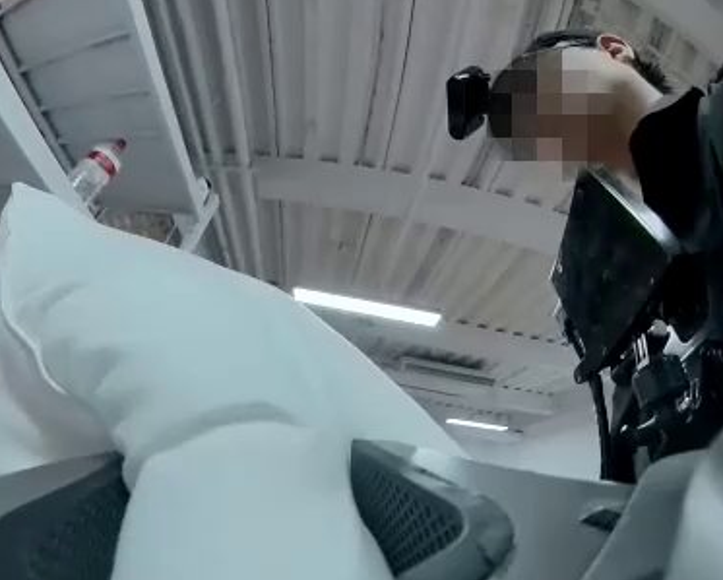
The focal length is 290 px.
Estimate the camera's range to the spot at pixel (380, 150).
Approx. 1.99m

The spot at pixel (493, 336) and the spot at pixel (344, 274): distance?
Approx. 2.05m

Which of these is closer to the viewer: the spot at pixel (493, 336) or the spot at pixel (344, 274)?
The spot at pixel (344, 274)

